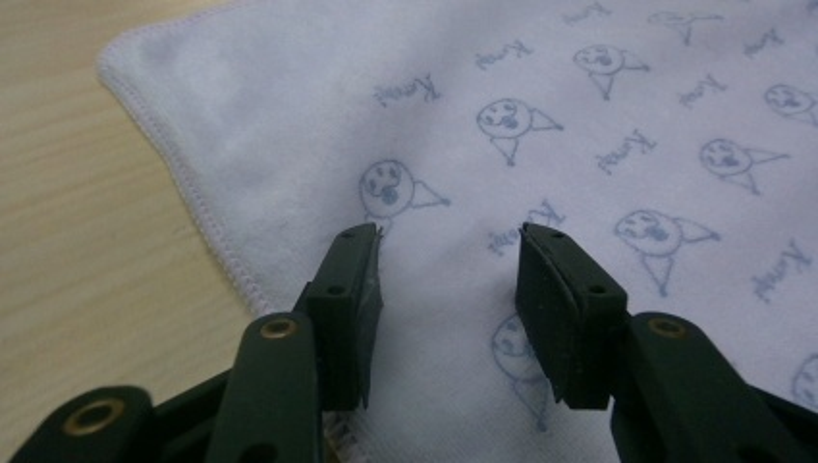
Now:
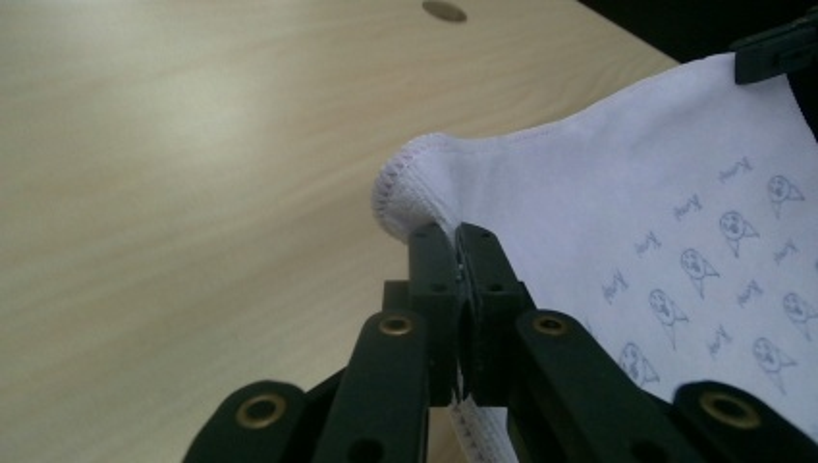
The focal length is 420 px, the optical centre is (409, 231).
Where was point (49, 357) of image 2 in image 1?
[56, 180]
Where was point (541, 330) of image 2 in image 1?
on the gripper
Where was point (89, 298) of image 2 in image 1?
[104, 121]
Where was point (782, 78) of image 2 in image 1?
out of view
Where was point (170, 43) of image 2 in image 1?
out of view
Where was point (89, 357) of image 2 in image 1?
[100, 184]
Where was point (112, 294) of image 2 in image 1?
[130, 118]
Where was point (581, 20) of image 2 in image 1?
out of view
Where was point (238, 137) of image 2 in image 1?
out of view
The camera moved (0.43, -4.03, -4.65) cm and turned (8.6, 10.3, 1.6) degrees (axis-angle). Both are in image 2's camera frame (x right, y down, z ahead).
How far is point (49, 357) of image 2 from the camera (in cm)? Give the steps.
Match in image 1: (56, 180)
Lens distortion: small
With the camera's turn undone = (56, 180) rotated by (-8.6, -10.3, -1.6) degrees = (-95, 253)
Parallax in x = -95 - 49 = -144 px
Pixels from centre = -95 - 409 = -504 px
Depth = (focal length * move right - pixels from centre * move ahead) / parallax = (420 * 0.43 - (-504) * (-4.65)) / (-144) = (180.6 - 2343.6) / (-144) = -2163 / (-144) = 15.0 cm
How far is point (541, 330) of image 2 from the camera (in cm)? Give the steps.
Match in image 1: it moves with the camera, so can't triangulate
Depth by eye ~ 7.0 cm
